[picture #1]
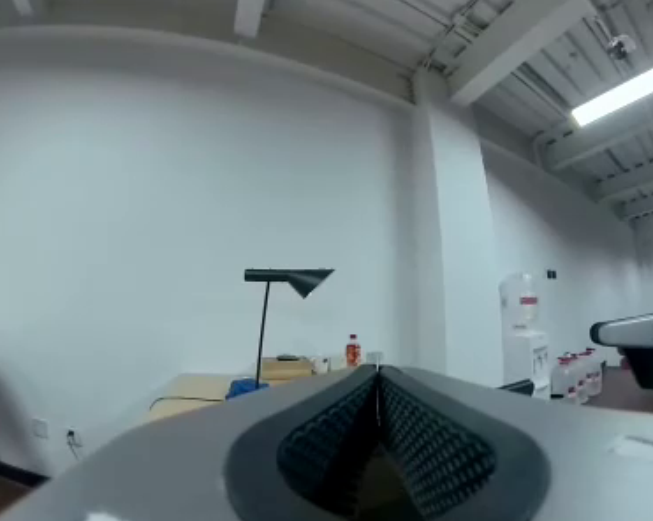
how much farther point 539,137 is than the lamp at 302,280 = 1.42 m
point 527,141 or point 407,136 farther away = point 527,141
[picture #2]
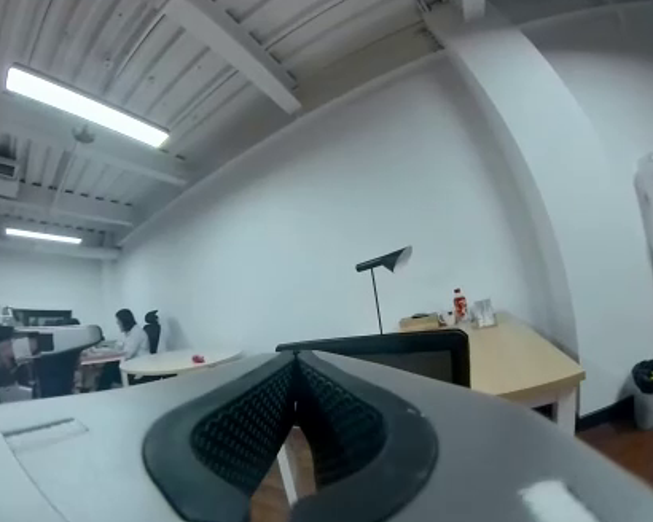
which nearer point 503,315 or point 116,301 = point 503,315
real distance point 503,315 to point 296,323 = 1.47 m
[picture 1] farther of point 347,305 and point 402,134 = point 402,134
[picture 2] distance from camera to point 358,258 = 1.77 m
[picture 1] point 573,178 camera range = 2.71 m
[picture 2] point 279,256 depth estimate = 2.07 m
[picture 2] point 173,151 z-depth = 2.38 m
